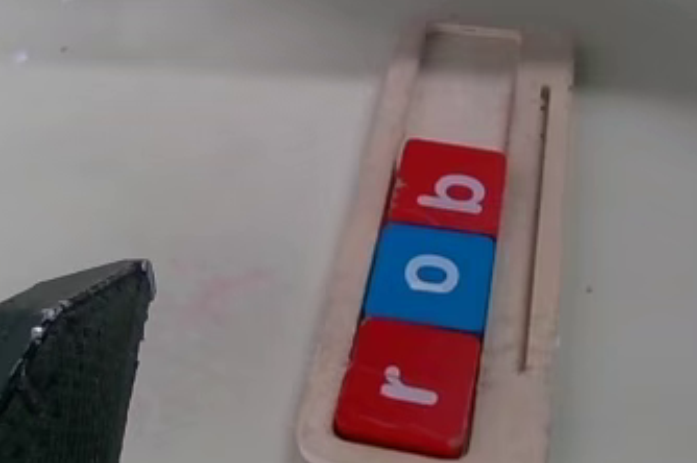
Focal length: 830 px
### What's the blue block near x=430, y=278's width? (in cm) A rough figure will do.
Around 3 cm, I'd say.

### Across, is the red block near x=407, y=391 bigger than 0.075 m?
no

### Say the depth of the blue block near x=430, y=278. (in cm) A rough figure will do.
22 cm.

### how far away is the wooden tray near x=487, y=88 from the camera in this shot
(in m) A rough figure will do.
About 0.27 m from the camera.

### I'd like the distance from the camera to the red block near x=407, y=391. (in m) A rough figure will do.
It's 0.20 m away.

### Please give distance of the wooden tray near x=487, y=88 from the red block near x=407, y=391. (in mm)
Roughly 113 mm.

